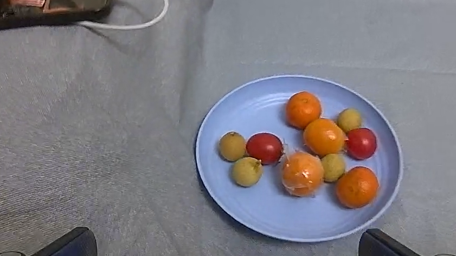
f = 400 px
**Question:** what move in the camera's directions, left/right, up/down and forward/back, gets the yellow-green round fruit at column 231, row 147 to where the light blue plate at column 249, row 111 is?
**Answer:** 19 mm to the right / 37 mm up / 44 mm forward.

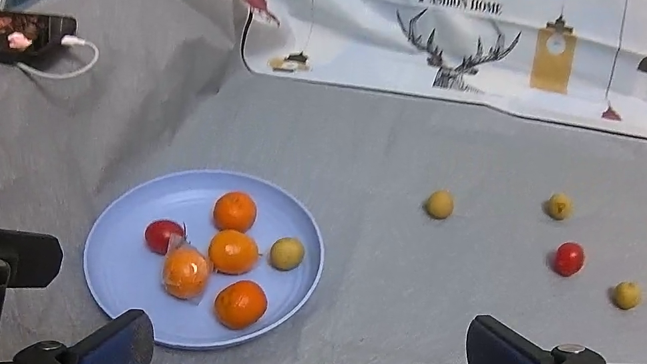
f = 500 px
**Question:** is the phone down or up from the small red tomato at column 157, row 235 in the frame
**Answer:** Up.

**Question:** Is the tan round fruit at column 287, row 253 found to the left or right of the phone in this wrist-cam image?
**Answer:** Right.

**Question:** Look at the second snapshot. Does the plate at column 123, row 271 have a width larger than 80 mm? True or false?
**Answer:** True.

